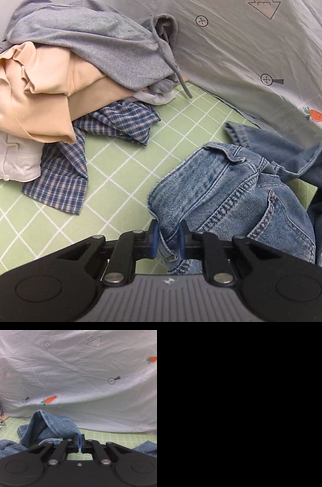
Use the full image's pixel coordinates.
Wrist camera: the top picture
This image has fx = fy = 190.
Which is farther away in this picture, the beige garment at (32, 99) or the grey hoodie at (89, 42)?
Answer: The grey hoodie
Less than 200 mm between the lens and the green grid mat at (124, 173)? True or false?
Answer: False
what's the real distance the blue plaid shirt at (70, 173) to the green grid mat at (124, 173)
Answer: Approx. 74 mm
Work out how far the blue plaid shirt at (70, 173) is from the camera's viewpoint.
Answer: Approx. 218 mm
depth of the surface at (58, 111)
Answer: Approx. 176 mm
